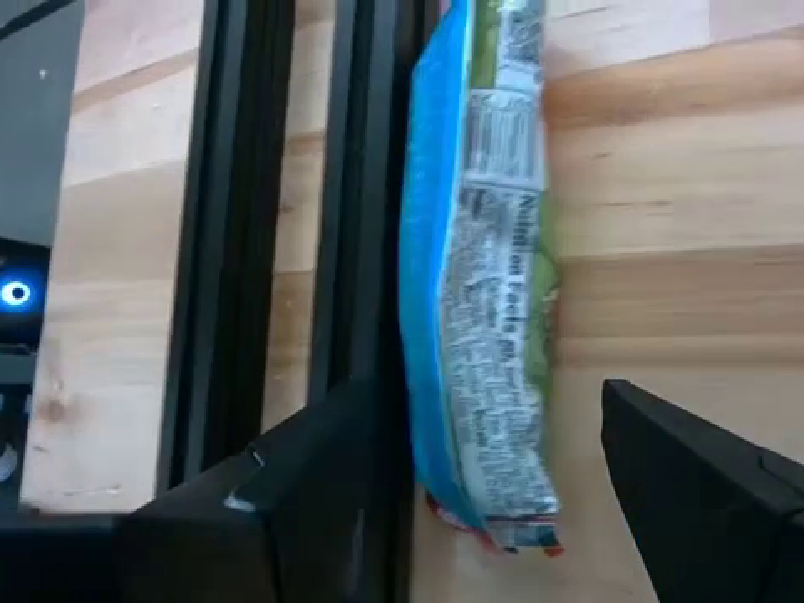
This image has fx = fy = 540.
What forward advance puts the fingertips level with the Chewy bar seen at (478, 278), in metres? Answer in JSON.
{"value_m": 0.012}
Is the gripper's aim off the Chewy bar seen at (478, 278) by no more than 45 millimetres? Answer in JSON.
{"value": true}
